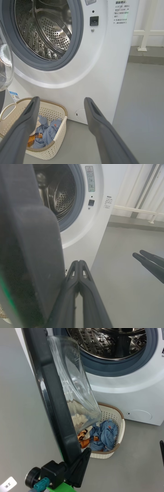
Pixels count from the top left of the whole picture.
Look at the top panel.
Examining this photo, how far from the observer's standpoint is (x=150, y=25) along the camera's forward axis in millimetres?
970

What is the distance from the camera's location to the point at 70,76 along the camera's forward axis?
419 mm

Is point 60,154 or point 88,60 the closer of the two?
point 88,60

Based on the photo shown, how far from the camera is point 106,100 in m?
0.416

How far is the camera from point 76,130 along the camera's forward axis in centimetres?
53.5

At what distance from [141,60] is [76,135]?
847 mm

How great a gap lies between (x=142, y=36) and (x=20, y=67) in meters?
1.026

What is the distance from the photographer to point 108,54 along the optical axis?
1.048ft

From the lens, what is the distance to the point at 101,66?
0.345 meters

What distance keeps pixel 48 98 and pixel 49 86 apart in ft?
0.244

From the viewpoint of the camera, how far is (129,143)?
49.8 centimetres

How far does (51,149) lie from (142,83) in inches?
27.99

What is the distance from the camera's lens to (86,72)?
0.380 meters

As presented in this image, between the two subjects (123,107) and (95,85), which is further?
(123,107)

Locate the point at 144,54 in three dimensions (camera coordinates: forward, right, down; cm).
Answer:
(104.8, 51.1, -23.2)

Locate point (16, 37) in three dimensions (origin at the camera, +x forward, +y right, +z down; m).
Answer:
(0.423, -0.266, -0.186)

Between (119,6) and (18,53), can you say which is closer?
(119,6)
